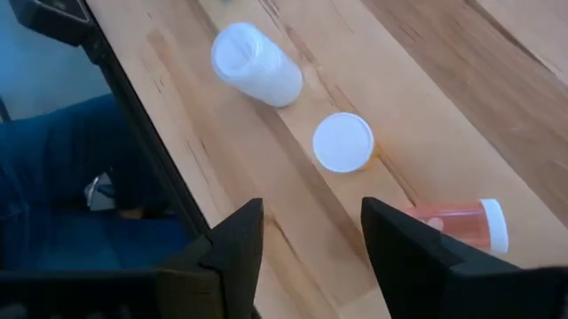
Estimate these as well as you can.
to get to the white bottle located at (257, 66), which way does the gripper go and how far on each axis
27 mm to the left, 49 mm up and 55 mm forward in the hand's frame.
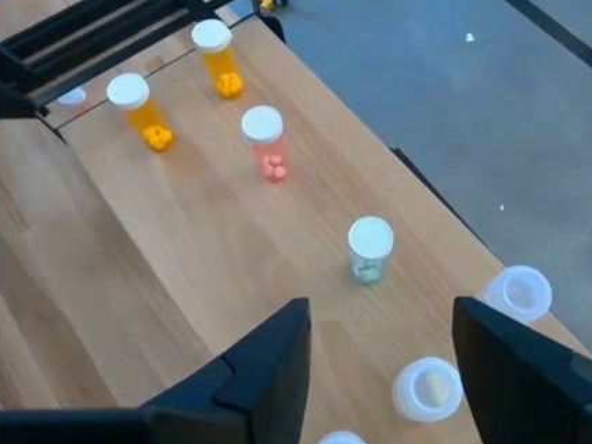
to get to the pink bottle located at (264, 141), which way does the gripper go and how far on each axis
64 mm to the left, 12 mm up and 198 mm forward in the hand's frame.
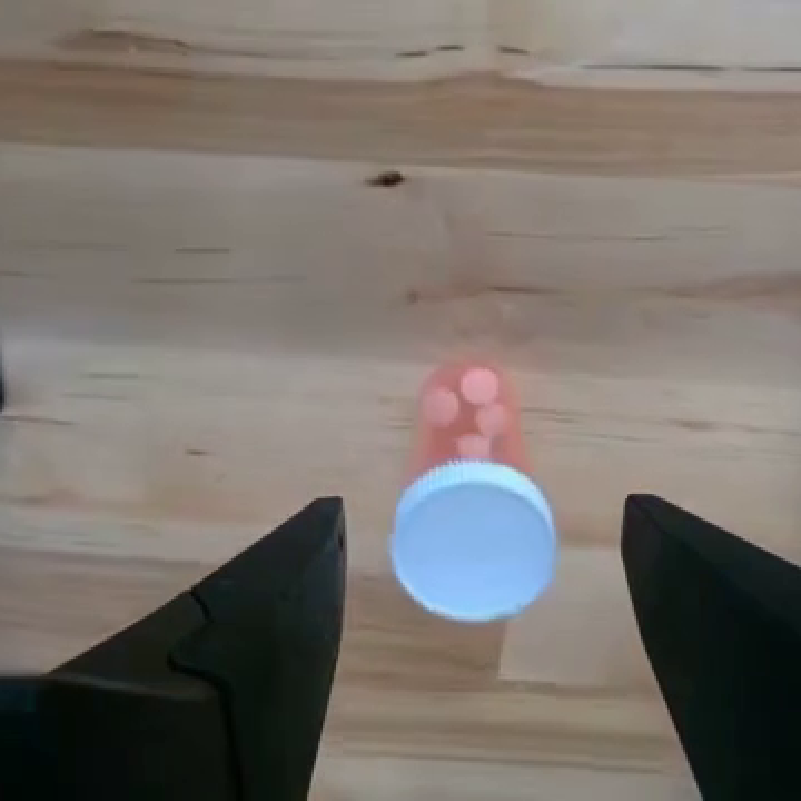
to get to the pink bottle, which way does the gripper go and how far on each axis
4 mm to the left, 2 mm up and 3 mm forward in the hand's frame.
